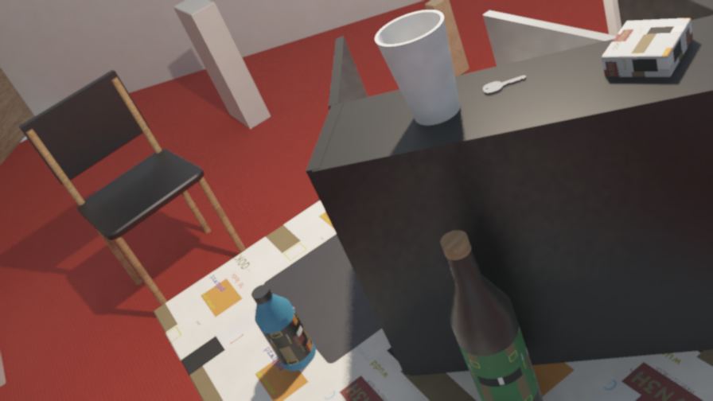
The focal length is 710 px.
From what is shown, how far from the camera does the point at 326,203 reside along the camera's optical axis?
0.86 metres

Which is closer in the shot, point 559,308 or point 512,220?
point 512,220

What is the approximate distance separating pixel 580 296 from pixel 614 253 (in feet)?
0.27

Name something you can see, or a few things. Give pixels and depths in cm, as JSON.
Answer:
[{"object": "key", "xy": [499, 85], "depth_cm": 83.1}, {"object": "cup", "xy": [422, 64], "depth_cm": 76.6}, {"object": "bottle", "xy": [282, 328], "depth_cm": 108.2}]

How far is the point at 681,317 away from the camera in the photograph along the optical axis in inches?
34.40

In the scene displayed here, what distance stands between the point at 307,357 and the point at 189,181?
5.570 feet

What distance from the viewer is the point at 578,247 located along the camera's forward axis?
2.737 feet

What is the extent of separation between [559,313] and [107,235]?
205.0 cm

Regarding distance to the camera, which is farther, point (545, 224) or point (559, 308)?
point (559, 308)

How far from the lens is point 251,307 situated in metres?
1.30

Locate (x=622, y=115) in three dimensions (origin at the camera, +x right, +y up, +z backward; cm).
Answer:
(27.1, 8.6, -71.8)

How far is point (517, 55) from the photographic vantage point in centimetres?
153.9

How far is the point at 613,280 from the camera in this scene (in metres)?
0.86

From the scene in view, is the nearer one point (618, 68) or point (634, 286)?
point (618, 68)

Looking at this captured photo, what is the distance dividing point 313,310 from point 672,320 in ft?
1.92

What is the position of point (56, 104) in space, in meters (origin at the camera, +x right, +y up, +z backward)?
(-1.157, 0.369, -2.718)

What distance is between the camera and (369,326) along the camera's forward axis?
115.1cm

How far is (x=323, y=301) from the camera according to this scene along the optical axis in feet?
4.08
